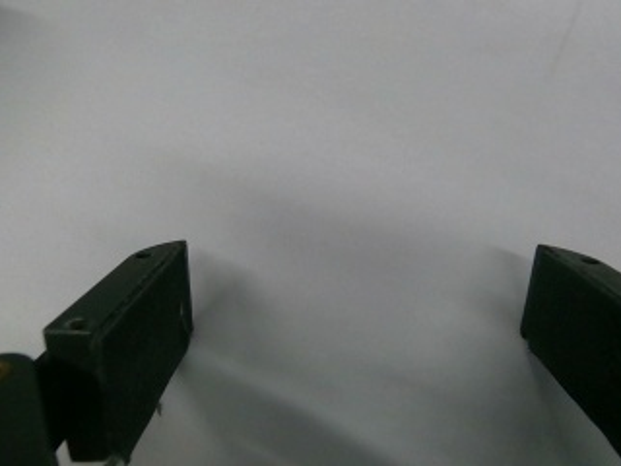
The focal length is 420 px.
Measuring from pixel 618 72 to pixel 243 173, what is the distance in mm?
132

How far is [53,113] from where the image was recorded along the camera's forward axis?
0.460ft

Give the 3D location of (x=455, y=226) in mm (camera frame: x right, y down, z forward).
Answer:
(40, -2, 117)

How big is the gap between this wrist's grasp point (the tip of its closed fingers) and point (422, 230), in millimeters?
23

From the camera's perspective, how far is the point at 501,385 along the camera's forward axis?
0.100 meters

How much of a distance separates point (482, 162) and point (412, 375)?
67mm

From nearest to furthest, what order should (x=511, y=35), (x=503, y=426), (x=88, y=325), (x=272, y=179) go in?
(x=88, y=325) → (x=503, y=426) → (x=272, y=179) → (x=511, y=35)

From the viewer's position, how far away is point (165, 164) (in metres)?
0.131

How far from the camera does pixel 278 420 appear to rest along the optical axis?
101mm

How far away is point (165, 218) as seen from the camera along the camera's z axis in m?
0.122

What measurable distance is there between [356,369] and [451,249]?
0.041m

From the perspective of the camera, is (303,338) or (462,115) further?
(462,115)

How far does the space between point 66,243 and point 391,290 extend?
3.63 inches

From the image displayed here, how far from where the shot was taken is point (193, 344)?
0.101 meters

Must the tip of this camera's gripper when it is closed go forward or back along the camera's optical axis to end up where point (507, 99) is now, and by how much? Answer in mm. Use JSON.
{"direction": "forward", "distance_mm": 26}

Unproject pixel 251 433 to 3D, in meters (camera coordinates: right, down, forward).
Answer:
(-0.014, 0.048, 0.100)

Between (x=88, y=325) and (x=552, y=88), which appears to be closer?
(x=88, y=325)

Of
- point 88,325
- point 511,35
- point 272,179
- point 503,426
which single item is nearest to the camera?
point 88,325

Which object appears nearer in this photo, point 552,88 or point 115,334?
point 115,334

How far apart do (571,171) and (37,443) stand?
0.139 metres

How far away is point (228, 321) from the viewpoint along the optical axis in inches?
4.35

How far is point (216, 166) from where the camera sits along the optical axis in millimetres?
129

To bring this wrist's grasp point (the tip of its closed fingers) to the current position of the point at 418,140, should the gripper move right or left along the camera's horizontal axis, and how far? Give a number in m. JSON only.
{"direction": "right", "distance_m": 0.023}

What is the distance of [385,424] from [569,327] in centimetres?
4.6

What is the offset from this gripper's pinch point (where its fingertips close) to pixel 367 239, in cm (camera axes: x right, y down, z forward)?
(0.6, -0.5, 0.4)

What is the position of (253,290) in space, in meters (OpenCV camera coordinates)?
(-0.015, 0.015, 0.111)

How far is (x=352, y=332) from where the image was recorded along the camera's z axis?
0.349ft
